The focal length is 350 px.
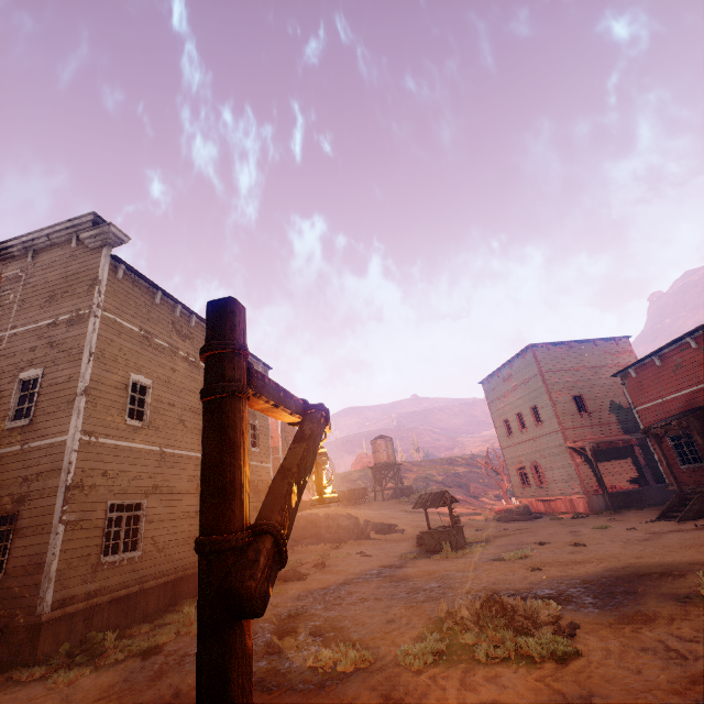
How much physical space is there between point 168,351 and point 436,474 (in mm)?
44388

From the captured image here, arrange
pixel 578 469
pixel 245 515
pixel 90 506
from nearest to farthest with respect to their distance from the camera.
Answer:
1. pixel 245 515
2. pixel 90 506
3. pixel 578 469

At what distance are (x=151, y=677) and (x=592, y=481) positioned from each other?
24239 millimetres

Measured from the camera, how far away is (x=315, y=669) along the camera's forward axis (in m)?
5.67

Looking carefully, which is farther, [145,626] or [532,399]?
[532,399]

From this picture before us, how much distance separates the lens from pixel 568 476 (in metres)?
22.8

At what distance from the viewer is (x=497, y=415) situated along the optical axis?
3045cm

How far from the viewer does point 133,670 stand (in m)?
6.79

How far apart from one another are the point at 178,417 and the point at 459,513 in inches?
909

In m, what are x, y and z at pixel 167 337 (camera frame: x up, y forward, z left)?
(0.59, 14.06, 7.36)

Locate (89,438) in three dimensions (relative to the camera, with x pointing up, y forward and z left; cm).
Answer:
(-243, 991, 738)

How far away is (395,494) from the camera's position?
133 ft

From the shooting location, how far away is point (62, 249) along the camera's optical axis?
12602 mm

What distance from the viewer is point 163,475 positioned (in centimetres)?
1227

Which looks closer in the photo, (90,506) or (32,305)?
(90,506)

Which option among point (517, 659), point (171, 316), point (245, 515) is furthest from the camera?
point (171, 316)

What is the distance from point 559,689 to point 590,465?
22.2 metres

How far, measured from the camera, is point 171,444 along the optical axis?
1293cm

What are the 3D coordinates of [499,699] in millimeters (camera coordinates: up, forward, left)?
(-4109, 4168, -1752)

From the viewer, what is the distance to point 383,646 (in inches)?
242

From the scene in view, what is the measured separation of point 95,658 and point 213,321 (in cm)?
980

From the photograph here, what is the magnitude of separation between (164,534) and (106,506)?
2.57m

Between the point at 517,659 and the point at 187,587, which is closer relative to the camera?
the point at 517,659
